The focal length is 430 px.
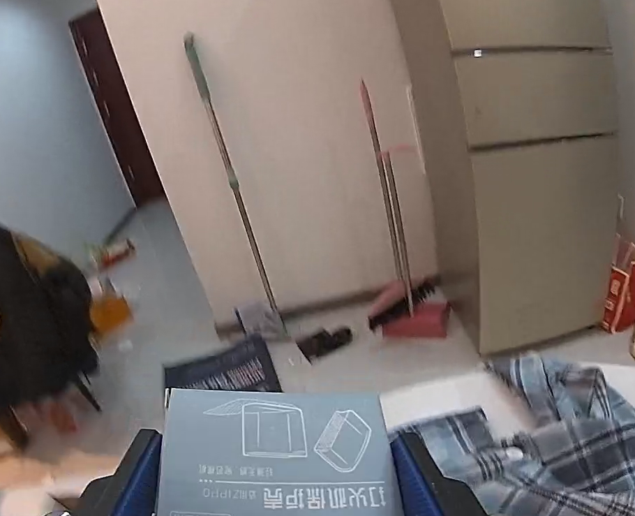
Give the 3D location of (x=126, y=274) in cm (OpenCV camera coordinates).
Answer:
(-127.1, 8.5, 267.7)

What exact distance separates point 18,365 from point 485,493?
1.383m

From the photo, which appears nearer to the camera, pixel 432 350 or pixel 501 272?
pixel 501 272

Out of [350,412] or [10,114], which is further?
[10,114]

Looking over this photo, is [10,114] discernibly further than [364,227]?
Yes

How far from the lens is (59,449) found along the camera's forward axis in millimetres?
1310

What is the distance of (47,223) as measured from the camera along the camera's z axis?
2.541 metres

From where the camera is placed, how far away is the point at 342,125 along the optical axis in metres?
1.437

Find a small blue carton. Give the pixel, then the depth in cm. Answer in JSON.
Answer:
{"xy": [276, 476], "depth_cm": 9.4}

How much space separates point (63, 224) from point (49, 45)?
1728 millimetres

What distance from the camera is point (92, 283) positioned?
2.094 m

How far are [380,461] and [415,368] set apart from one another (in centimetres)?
133.1

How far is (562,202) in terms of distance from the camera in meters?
1.089

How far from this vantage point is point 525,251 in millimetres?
1156

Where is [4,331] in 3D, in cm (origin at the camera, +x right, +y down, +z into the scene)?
(-96.9, 19.3, 106.3)

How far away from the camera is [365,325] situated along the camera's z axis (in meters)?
1.617

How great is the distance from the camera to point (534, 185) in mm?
1067

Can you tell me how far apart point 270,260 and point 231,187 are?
0.319 m
